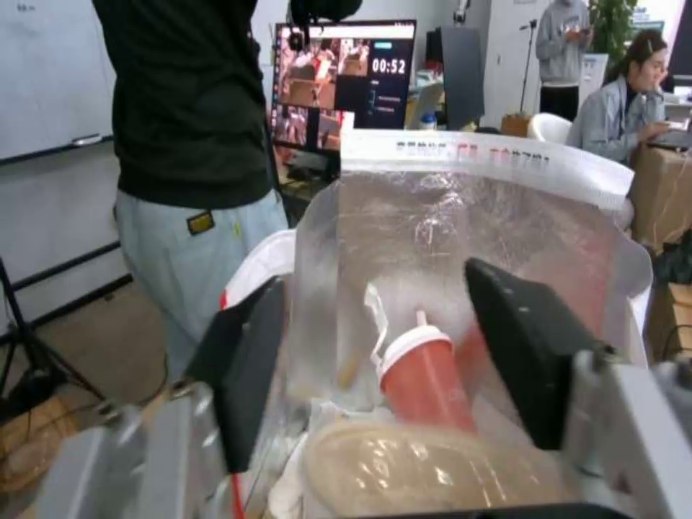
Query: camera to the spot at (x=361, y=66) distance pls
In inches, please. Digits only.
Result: 50.9
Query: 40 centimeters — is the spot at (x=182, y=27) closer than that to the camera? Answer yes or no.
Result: no
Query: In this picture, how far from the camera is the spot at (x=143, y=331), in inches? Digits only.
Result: 76.0
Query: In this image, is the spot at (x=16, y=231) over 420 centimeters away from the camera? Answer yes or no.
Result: no
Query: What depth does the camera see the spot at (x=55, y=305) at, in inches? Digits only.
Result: 82.5
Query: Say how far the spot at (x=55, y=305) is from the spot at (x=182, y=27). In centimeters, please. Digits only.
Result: 215.7
